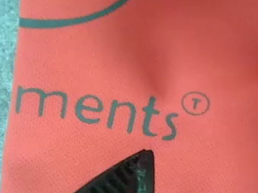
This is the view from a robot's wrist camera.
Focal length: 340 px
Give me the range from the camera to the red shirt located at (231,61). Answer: Roughly 14.2 centimetres.
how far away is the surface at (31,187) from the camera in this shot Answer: Roughly 18.4 centimetres.
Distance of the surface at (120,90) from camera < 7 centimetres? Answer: No.
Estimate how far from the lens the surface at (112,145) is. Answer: Roughly 15.9 centimetres.
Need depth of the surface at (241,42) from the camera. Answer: Roughly 13.9 centimetres.
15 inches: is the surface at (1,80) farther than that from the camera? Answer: No.
